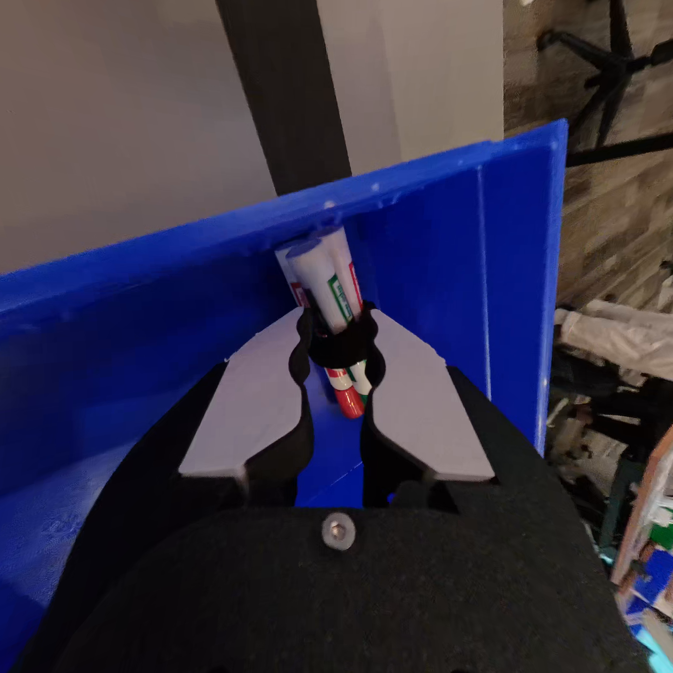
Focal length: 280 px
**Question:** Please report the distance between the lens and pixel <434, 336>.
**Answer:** Pixel <434, 336> sits about 17 centimetres away.

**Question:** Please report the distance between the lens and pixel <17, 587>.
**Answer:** Pixel <17, 587> sits about 14 centimetres away.

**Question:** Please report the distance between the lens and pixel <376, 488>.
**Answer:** Pixel <376, 488> sits about 19 centimetres away.

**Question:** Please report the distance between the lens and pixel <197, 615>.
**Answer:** Pixel <197, 615> sits about 4 centimetres away.

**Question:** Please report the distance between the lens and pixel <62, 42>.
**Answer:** Pixel <62, 42> sits about 10 centimetres away.

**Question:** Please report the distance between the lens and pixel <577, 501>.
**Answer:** Pixel <577, 501> sits about 218 centimetres away.

